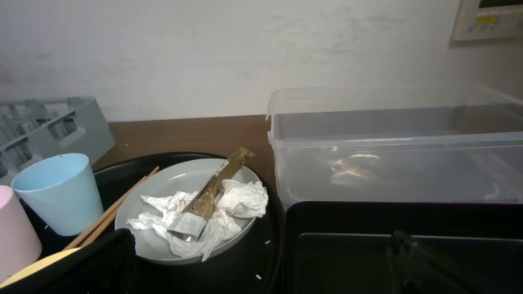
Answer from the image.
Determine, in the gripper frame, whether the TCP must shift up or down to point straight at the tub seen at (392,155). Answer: Down.
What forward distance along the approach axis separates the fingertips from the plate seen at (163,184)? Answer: 26.4 centimetres.
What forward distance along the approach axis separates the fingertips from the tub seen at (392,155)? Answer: 18.5 centimetres.
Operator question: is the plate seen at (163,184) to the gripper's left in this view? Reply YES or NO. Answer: YES.
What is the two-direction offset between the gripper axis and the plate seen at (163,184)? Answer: 14.4 centimetres to the left, then 14.5 centimetres down.
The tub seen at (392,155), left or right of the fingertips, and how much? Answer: 14.3 centimetres to the right.
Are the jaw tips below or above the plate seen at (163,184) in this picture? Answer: Below.
